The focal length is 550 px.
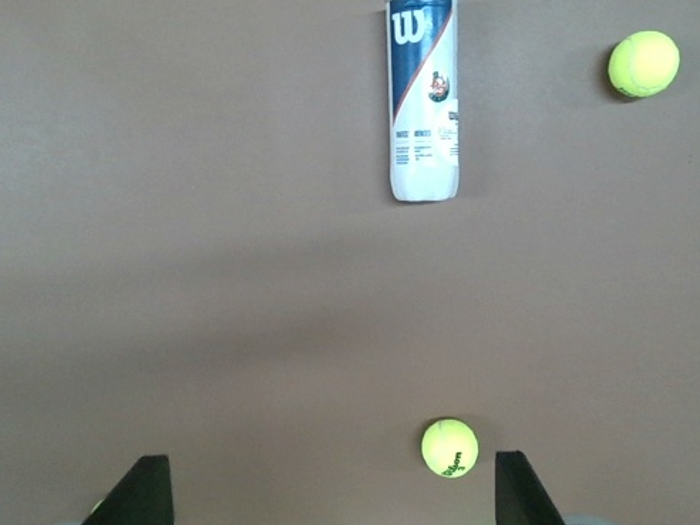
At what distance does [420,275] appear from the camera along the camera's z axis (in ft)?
2.171

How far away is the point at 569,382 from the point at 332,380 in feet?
0.974

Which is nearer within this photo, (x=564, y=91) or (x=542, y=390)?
(x=564, y=91)

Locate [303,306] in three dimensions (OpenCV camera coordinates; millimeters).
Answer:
(-56, 54, 682)

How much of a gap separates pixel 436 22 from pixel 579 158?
228 millimetres

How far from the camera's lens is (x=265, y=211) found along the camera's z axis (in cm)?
66.1

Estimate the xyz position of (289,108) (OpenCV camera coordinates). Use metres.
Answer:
(-0.069, -0.176, 0.634)

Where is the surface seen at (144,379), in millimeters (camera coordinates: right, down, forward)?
(-265, 151, 720)

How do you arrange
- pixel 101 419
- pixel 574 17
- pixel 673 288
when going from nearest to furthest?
pixel 574 17 < pixel 673 288 < pixel 101 419

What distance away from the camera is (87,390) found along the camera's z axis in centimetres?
73.0

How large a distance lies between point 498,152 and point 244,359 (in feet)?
1.313

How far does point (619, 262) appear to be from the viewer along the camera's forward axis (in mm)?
638

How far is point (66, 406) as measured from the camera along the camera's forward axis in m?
0.737

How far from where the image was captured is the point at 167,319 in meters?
0.700

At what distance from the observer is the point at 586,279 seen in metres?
0.646

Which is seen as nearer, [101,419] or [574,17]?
[574,17]

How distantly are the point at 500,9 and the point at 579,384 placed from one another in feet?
1.489

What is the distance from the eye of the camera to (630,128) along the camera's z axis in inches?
23.88

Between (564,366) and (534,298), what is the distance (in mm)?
97

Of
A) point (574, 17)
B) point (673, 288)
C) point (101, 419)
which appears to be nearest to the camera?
point (574, 17)

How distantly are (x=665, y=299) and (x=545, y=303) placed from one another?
0.142 metres

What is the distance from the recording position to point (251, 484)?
2.425 ft

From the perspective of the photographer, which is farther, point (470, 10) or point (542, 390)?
point (542, 390)
